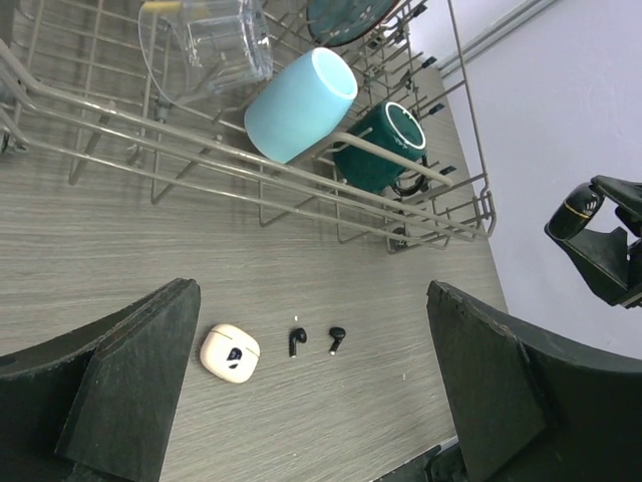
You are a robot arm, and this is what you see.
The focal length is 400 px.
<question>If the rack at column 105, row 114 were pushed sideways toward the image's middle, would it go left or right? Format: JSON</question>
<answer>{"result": "right"}</answer>
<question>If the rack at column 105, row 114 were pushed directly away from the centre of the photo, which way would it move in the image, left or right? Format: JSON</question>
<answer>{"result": "left"}</answer>
